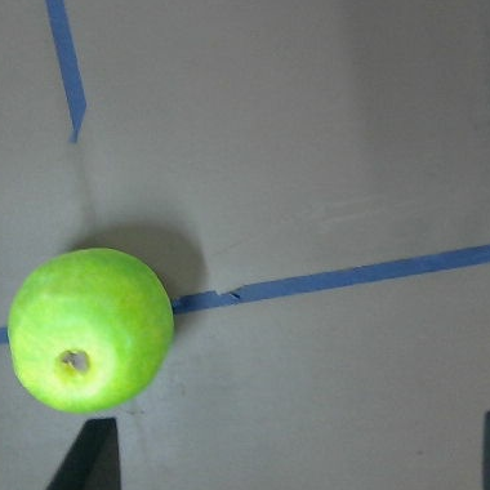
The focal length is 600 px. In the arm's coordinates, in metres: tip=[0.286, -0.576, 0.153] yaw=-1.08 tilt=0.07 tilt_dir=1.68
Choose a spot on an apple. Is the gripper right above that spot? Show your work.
Apple: pixel (90, 315)
Spot straight below the gripper: (295, 290)
Gap right in the image ≈ -0.094 m
Gap up in the image ≈ 0.003 m
Image right, in the arm's axes = (cos(yaw), sin(yaw)) = (cos(-1.08), sin(-1.08)) = (0.471, -0.882)
Image up, in the arm's axes = (-sin(yaw), cos(yaw)) = (0.882, 0.471)
Move = gap right · image right + gap up · image up = -0.094 · (0.471, -0.882) + 0.003 · (0.882, 0.471) = (-0.042, 0.084) m
New position = tip + move = (0.286, -0.576) + (-0.042, 0.084) = (0.244, -0.492) m
Distance to move = √((-0.042)² + 0.084²) = 0.094 m
Lined up (within 0.02 m)? 0.094 ≥ 0.02, so no
